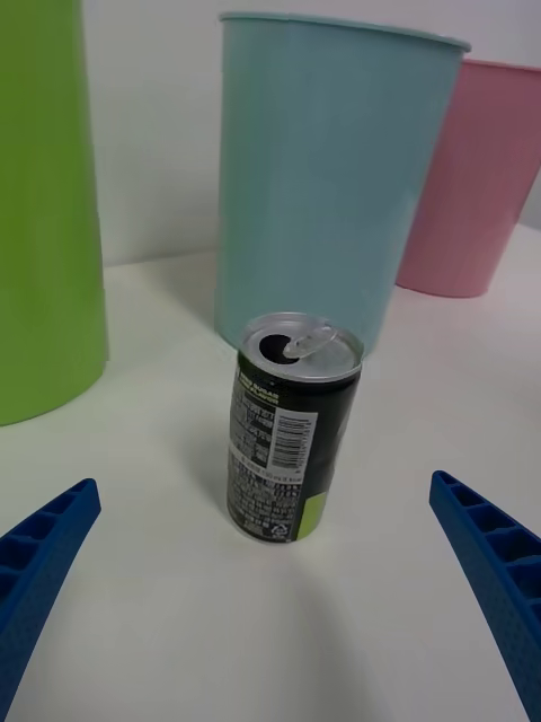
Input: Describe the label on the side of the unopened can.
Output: The can isn't unopened; there is an open hole in its top.
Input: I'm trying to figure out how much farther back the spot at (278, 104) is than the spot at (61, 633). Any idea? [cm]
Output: 8.1
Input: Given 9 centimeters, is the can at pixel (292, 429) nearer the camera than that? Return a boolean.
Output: False
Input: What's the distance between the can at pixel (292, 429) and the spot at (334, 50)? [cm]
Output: 20.1
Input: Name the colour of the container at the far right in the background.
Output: Pink.
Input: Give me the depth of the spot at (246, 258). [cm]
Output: 31.9
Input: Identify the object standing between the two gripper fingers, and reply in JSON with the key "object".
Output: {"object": "drink can"}
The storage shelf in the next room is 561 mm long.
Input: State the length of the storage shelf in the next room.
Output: The storage shelf in the next room is 561 mm long.
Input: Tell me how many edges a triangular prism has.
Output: A triangular prism has nine edges.
